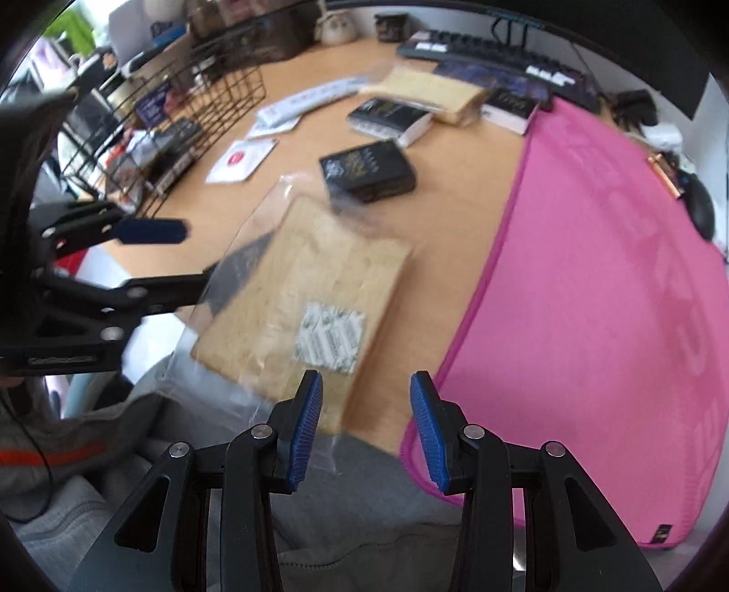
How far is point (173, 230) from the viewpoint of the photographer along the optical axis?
0.513 feet

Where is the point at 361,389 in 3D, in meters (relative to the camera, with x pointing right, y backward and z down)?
(-0.001, -0.147, 0.044)

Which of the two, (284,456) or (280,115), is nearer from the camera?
(284,456)

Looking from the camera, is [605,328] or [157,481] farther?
[605,328]

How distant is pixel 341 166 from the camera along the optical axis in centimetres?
18.4

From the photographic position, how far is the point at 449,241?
0.171 m

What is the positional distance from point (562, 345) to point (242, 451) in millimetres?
165

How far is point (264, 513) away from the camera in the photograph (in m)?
0.048

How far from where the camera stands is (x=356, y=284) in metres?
0.142

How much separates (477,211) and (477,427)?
5.93 inches

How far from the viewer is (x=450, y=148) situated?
20.4cm

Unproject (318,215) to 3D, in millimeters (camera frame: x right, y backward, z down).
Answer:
(-25, -149, -51)

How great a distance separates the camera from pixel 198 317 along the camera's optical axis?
129 mm

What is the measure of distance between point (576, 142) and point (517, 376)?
0.255 meters

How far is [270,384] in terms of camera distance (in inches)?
4.99

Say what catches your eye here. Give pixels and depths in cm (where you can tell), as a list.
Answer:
- pink mat [601, 296]: 13.8 cm
- mouse [702, 210]

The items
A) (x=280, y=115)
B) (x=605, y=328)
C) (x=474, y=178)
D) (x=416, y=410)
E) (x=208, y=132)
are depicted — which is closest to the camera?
(x=416, y=410)

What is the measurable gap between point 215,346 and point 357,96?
11.79 inches
